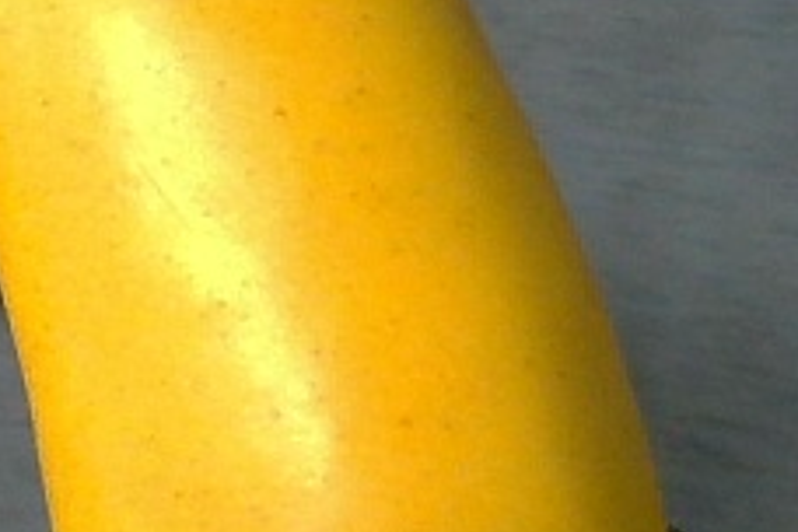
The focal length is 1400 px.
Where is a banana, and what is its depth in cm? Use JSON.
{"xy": [225, 278], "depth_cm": 7.6}
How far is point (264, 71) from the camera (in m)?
0.079
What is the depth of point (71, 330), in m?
0.081
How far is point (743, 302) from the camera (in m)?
0.286
